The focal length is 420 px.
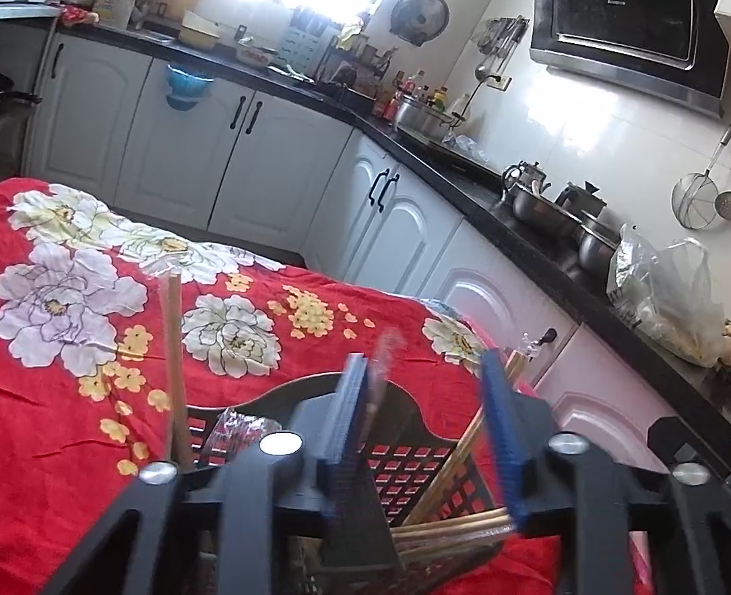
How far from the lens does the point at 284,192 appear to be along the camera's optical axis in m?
1.585

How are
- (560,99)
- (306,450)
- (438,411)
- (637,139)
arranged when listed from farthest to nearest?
(560,99)
(637,139)
(438,411)
(306,450)

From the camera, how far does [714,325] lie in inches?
20.09

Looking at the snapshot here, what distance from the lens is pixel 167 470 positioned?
7.3 cm

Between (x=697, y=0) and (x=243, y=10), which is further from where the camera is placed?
(x=243, y=10)

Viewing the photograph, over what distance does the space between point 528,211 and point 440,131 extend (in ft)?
2.517

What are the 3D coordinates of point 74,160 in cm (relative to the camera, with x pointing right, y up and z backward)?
(-111.2, 47.4, -121.6)

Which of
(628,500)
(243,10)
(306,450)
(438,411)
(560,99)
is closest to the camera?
(628,500)

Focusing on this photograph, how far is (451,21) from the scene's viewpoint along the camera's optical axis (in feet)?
5.946

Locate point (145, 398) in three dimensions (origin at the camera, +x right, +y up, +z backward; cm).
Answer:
(-18.3, -8.4, -30.2)

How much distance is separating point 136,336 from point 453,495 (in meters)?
0.300

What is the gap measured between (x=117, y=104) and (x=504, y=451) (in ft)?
5.188

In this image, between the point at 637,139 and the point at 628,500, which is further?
the point at 637,139

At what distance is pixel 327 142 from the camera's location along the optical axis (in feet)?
4.963

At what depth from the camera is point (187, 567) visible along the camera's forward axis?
62 millimetres

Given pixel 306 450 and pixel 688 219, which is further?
pixel 688 219

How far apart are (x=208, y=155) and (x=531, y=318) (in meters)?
1.257

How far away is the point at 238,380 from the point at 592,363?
19.79 inches

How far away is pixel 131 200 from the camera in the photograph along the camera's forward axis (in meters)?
1.396

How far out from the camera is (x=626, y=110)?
3.513 ft

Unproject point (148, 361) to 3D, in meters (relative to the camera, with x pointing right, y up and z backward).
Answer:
(-0.194, -0.059, -0.332)

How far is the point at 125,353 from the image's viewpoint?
32.4cm

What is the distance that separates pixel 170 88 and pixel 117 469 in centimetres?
136.5
